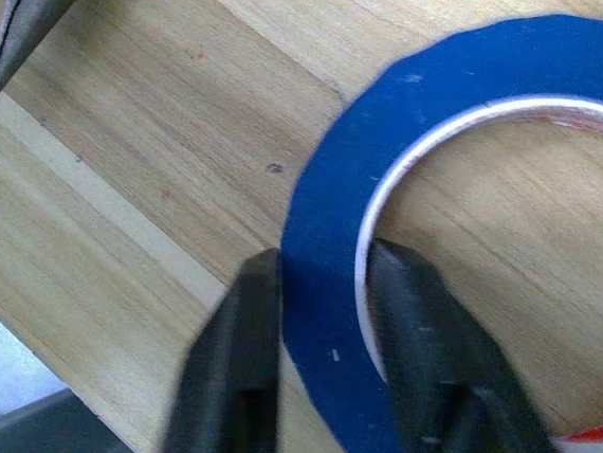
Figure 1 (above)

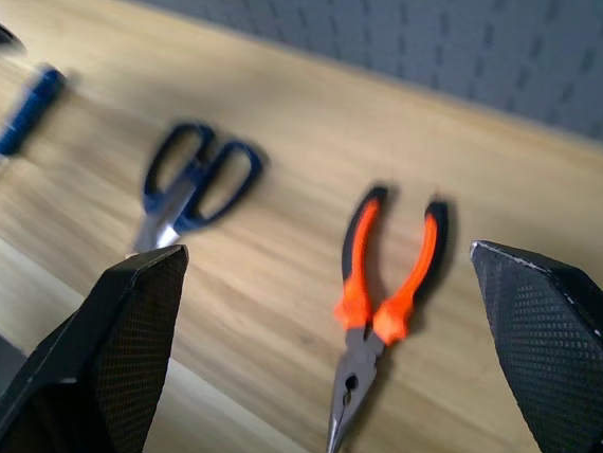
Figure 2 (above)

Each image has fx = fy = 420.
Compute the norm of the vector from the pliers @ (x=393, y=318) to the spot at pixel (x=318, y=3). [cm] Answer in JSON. {"value_cm": 20.5}
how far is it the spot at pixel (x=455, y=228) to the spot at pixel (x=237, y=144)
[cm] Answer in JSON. {"value_cm": 15.5}
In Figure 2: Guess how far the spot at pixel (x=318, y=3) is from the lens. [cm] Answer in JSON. {"value_cm": 27.4}
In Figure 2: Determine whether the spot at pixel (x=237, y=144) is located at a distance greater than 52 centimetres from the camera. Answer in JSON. {"value": false}
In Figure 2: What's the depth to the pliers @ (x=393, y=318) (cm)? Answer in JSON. {"value_cm": 23.3}
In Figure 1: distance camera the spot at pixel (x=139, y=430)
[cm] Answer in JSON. {"value_cm": 12.5}
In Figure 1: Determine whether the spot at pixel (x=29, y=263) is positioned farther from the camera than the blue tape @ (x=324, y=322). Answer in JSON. {"value": true}
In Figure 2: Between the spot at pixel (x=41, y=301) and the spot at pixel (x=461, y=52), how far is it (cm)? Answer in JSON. {"value_cm": 32.1}
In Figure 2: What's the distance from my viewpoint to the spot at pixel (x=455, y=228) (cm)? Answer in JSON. {"value_cm": 25.3}
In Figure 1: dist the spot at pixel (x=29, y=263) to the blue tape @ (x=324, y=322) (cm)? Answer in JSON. {"value_cm": 9.8}
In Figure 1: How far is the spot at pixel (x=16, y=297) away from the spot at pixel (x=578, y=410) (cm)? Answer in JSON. {"value_cm": 16.2}
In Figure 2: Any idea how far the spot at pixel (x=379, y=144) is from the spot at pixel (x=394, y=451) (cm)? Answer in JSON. {"value_cm": 18.3}
